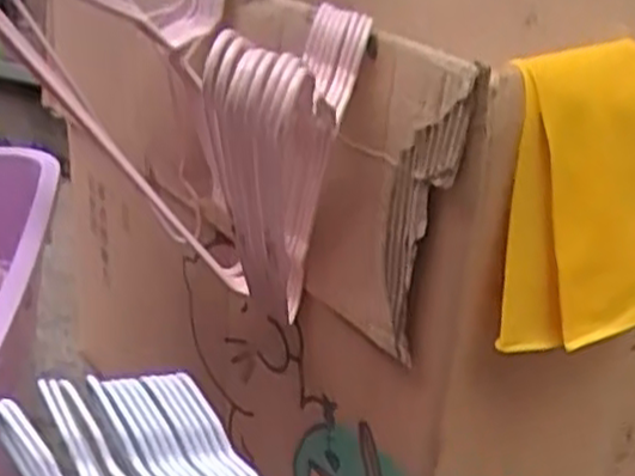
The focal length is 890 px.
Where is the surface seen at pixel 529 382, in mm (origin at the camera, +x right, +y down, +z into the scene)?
(181, 123, 757)

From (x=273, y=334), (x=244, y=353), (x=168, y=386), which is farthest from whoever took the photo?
(x=244, y=353)

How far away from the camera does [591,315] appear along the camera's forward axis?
748 mm

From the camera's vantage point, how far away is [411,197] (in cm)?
70.4

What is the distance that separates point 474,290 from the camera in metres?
0.715

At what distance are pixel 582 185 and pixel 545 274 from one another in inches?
3.06

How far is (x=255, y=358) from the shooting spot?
1058 mm

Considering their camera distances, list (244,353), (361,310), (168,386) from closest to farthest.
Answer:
(168,386) → (361,310) → (244,353)

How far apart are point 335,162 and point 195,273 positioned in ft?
1.347

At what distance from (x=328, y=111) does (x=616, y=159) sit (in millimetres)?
246

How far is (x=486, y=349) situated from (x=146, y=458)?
11.23 inches

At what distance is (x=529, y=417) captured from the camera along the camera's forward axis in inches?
31.37

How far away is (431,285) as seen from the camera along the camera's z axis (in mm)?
727

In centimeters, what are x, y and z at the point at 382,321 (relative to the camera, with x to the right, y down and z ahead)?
(5.8, 7.4, 79.1)

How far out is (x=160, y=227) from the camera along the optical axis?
44.56 inches

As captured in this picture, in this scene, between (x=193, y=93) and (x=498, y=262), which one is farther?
(x=193, y=93)

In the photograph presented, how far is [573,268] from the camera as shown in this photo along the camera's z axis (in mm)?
732

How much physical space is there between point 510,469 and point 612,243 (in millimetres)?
247

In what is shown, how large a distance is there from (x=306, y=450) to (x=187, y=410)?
0.344m

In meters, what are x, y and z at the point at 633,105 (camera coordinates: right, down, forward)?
(0.265, -0.111, 0.742)

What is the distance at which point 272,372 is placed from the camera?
3.360 ft

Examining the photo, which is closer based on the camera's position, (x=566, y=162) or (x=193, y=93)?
(x=566, y=162)

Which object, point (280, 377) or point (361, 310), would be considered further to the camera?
point (280, 377)
